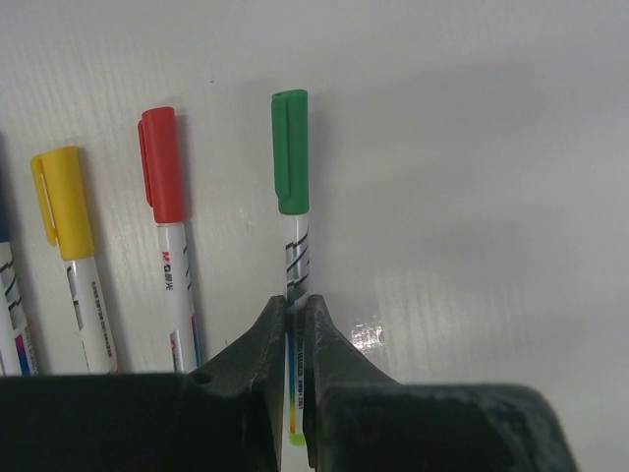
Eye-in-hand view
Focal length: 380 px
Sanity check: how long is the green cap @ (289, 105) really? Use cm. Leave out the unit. 3.9
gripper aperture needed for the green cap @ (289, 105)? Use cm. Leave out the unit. 1.1
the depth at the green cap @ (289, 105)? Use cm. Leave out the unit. 12.0
